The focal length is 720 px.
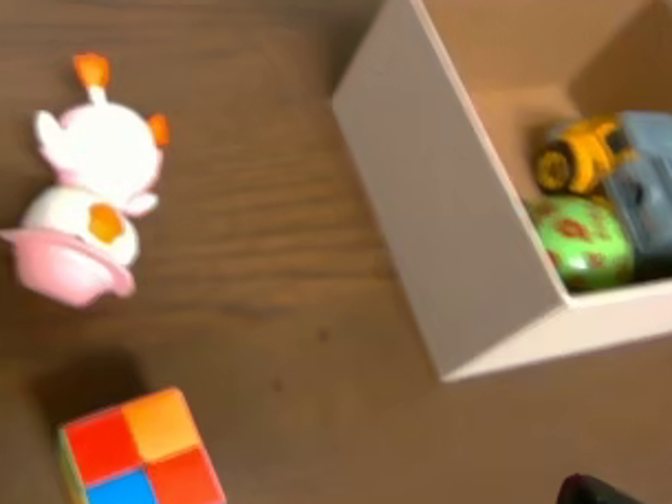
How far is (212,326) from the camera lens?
0.356 metres

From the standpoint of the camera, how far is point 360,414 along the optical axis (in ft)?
1.194

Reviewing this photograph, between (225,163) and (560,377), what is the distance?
0.219 m

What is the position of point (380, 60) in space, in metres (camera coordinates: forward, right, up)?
(0.398, 0.022, 0.103)

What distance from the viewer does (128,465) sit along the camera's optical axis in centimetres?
26.1

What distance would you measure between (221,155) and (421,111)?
115mm

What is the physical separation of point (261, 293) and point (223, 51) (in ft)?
0.548

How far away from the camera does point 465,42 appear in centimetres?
44.9

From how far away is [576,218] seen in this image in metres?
0.387

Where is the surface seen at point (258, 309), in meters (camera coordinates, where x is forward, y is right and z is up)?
(0.370, -0.041, -0.030)

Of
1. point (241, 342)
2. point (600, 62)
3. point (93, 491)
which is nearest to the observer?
point (93, 491)

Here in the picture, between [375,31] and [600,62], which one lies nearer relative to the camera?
[375,31]

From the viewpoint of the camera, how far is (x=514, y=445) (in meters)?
0.389

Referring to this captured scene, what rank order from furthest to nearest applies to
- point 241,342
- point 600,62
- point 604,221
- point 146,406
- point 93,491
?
point 600,62 > point 604,221 > point 241,342 > point 146,406 > point 93,491

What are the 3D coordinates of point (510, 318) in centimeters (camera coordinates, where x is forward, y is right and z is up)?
(33.1, 7.3, -2.9)

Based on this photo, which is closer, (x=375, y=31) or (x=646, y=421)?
(x=375, y=31)

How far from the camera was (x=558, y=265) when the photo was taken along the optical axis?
378 mm

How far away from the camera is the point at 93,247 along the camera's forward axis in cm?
29.8

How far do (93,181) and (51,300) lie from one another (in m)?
0.064

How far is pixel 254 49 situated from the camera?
456 millimetres

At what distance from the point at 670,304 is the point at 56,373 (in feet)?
0.935

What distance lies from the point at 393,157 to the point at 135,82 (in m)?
0.155

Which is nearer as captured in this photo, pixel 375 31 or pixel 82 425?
pixel 82 425
